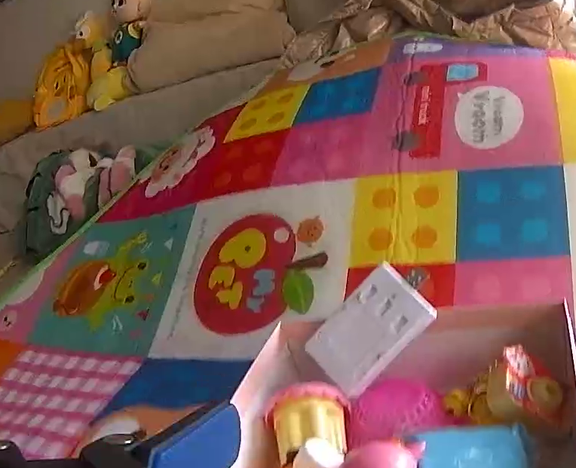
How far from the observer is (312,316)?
0.49 metres

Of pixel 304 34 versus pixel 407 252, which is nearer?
pixel 407 252

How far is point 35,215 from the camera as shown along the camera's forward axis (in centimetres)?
113.6

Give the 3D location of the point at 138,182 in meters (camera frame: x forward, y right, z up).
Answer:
(0.757, -0.209, 0.072)

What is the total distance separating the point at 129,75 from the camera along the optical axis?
4.699 ft

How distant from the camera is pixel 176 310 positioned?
0.56 m

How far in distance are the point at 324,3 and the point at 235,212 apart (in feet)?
2.70

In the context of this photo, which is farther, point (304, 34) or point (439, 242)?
point (304, 34)

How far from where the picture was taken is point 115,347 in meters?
0.56

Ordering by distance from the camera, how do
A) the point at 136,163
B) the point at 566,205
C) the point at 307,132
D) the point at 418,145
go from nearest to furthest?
the point at 566,205 → the point at 418,145 → the point at 307,132 → the point at 136,163

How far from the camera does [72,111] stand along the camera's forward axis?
5.276 feet

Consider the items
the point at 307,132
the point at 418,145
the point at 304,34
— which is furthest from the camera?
the point at 304,34

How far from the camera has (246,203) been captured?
60.3 cm

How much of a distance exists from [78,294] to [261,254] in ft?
0.83

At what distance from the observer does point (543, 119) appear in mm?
500

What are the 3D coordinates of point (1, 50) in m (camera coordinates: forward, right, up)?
(1.800, -1.083, 0.666)

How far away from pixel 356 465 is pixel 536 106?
41.3 centimetres

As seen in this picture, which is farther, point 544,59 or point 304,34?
point 304,34

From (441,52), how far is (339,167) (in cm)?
20.9

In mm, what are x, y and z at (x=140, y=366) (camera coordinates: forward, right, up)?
(528, -148, -125)

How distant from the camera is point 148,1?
57.95 inches

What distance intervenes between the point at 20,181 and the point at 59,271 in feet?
3.76

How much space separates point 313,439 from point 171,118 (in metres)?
1.17
